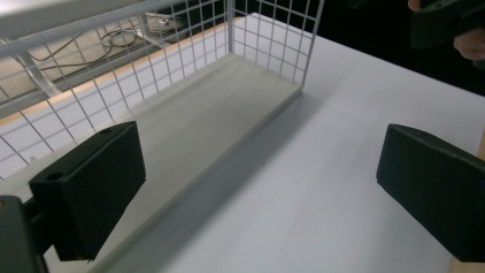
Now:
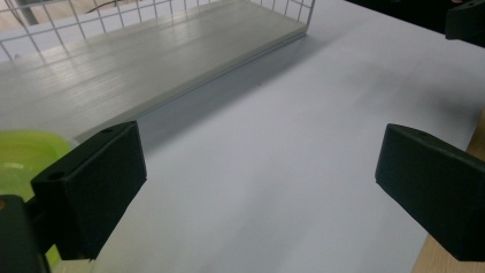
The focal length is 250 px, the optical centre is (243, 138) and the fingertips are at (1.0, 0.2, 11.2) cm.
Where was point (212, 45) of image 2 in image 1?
[215, 124]
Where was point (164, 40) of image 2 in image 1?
[169, 122]
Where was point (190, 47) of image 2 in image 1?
[194, 129]
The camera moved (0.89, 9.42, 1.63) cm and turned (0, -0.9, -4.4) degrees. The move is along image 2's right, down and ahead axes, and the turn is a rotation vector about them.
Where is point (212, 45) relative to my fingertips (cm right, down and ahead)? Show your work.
Same point in image 1: (215, 124)
Lens distortion: small
With the camera's turn undone = (215, 124) rotated by (0, 0.9, 4.4) degrees = (220, 122)
Shift in y = 122 − 45 = 77 px
Pixels from centre = 122 − 138 = -16 px
Depth = (focal length × move down − pixels from centre × move ahead) ÷ shift = (250 × 9.42 − (-16) × 1.63) ÷ 77 = (2355 − (-26.08)) ÷ 77 = 2381.08 ÷ 77 = 30.9 cm
Right of the camera = (x − centre x) × depth ÷ focal length = (212 − 243) × 30.9 ÷ 250 = -3.8 cm
Down from the camera = (y − centre y) × depth ÷ focal length = (45 − 138) × 30.9 ÷ 250 = -11.5 cm
Offset = (right, down, depth) − fingertips = (-3.8, -11.5, 30.9) − (1.0, 0.2, 11.2) = (-4.8, -11.7, 19.7) cm
Between the fingers? no
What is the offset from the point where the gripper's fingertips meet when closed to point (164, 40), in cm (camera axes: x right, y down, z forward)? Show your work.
Same point in image 1: (169, 122)
Lens distortion: small
With the camera's turn undone = (169, 122) rotated by (0, 0.9, 4.4) degrees = (175, 117)
Shift in y = 117 − 40 = 77 px
Pixels from centre = 117 − 138 = -21 px
Depth = (focal length × move down − pixels from centre × move ahead) ÷ shift = (250 × 9.42 − (-21) × 1.63) ÷ 77 = (2355 − (-34.23)) ÷ 77 = 2389.23 ÷ 77 = 31.0 cm
Right of the camera = (x − centre x) × depth ÷ focal length = (164 − 243) × 31.0 ÷ 250 = -9.8 cm
Down from the camera = (y − centre y) × depth ÷ focal length = (40 − 138) × 31.0 ÷ 250 = -12.2 cm
Offset = (right, down, depth) − fingertips = (-9.8, -12.2, 31.0) − (1.0, 0.2, 11.2) = (-10.8, -12.4, 19.8) cm
Between the fingers? no
